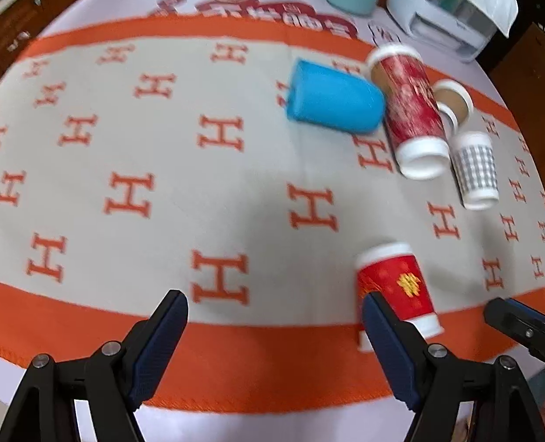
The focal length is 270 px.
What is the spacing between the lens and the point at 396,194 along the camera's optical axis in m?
0.283

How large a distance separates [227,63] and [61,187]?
25.5cm

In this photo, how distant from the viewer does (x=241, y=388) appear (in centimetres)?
18.8

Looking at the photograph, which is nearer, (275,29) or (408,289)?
(408,289)

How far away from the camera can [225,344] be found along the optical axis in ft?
0.655

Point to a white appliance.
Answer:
(443, 1)

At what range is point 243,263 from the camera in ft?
0.743

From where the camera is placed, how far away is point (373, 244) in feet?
0.840

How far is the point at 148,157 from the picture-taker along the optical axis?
9.68 inches

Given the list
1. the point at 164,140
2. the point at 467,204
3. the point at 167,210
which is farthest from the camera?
the point at 467,204

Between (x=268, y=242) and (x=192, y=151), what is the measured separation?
0.119 metres

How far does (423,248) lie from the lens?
265 millimetres

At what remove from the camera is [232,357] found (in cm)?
19.7

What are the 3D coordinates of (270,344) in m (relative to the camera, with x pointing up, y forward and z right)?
(-0.102, 0.206, -0.001)

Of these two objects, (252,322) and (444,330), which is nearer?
(252,322)

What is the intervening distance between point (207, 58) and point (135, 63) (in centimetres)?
10.3

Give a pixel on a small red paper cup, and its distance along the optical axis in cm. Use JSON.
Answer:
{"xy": [397, 288], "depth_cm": 18.2}

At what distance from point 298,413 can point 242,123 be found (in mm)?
291

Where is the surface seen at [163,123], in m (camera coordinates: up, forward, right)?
(0.106, 0.263, -0.118)
